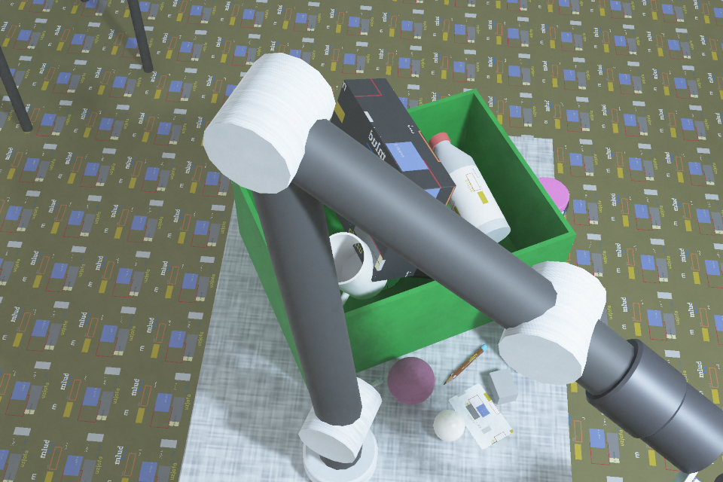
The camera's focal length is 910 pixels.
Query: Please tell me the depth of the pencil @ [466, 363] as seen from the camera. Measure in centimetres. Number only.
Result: 131
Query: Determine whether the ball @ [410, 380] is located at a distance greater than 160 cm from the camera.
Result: No
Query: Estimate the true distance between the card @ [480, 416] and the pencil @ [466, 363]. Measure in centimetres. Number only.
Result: 8
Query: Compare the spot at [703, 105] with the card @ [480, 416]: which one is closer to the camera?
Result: card @ [480, 416]
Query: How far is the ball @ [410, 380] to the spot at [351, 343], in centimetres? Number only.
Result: 10
